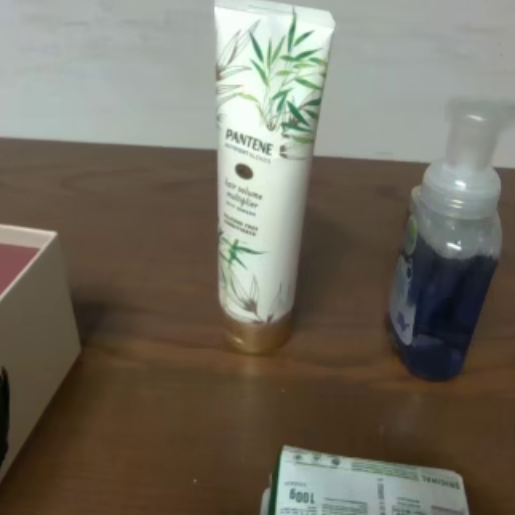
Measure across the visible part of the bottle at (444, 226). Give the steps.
Physical size ~ 5.2 cm
Edge pixels: (410, 213), (499, 247)
Size in pixels = sqrt((499 - 410)**2 + (247 - 213)**2) = 95 px
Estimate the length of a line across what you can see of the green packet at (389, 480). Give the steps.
Physical size ~ 8.7 cm
Edge pixels: (272, 480), (461, 480)
Size in pixels = 461 - 272 = 189 px
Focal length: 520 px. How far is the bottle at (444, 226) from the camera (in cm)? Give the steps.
Distance = focal length * physical size / size in pixels = 520 * 5.2 / 95 = 28.5 cm
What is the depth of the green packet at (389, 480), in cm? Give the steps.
Distance = focal length * physical size / size in pixels = 520 * 8.7 / 189 = 23.9 cm
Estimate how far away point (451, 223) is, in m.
0.28
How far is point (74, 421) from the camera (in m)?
0.29
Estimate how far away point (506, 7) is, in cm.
51.3
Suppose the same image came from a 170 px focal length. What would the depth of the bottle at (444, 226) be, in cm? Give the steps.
Distance = focal length * physical size / size in pixels = 170 * 5.2 / 95 = 9.3 cm
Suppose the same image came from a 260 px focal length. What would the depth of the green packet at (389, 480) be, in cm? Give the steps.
Distance = focal length * physical size / size in pixels = 260 * 8.7 / 189 = 12.0 cm
